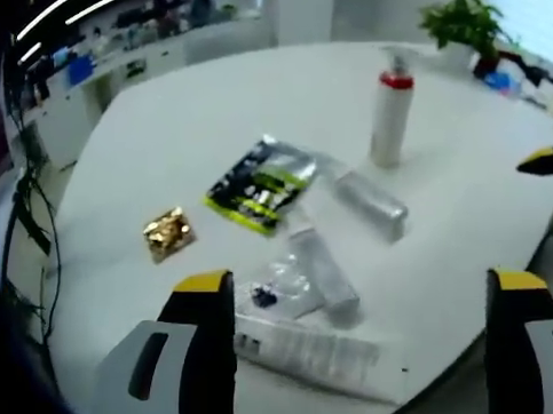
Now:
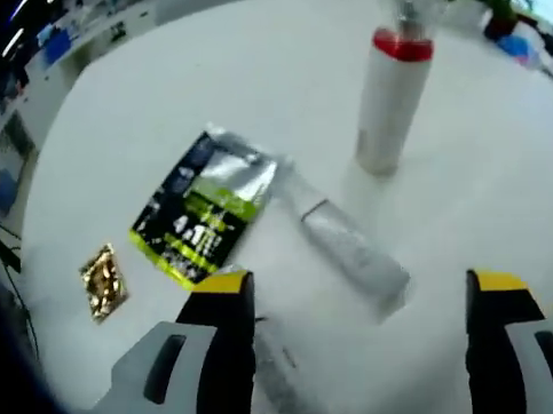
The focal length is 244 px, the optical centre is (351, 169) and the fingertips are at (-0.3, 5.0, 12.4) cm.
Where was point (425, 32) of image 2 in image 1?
[410, 73]
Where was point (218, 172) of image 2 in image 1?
[276, 162]
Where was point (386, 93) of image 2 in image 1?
[389, 109]
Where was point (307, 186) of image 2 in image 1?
[341, 164]
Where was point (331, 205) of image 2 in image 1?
[356, 175]
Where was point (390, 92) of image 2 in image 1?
[391, 108]
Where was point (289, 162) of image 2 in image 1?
[326, 157]
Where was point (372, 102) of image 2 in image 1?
[381, 116]
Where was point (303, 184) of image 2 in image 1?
[339, 164]
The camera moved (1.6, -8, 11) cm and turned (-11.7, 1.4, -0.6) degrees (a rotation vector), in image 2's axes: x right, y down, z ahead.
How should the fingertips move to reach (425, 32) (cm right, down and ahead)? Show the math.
In image 1: (410, 73)
Lens distortion: too large to triangulate
Depth ≈ 14.4 cm
Right of the camera ≈ 5.1 cm
Down from the camera ≈ -9.5 cm
Offset = (right, down, depth) - fingertips = (5.1, -9.5, 14.4) - (-0.3, 5.0, 12.4) = (5.4, -14.5, 2.0) cm
Would closing now pinch that exact spot? no
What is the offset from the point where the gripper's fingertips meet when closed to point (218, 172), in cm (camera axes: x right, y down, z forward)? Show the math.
In image 1: (276, 162)
Lens distortion: large, but it mostly cancels out here
Without the rotation = (276, 162) rotated by (11.7, -1.4, 0.6) degrees = (268, 110)
Shift in y = 110 - 172 = -62 px
Pixels from centre = 110 - 169 = -59 px
Depth = (focal length · move down - pixels from centre · move ahead) / shift = (244 · (-8) - (-59) · 11) / (-62) = (-1952 - (-649)) / (-62) = -1303 / (-62) = 21.0 cm
Right of the camera ≈ -12.9 cm
Down from the camera ≈ 0.2 cm
Offset = (right, down, depth) - fingertips = (-12.9, 0.2, 21.0) - (-0.3, 5.0, 12.4) = (-12.6, -4.8, 8.6) cm
Would closing now pinch that exact spot? no
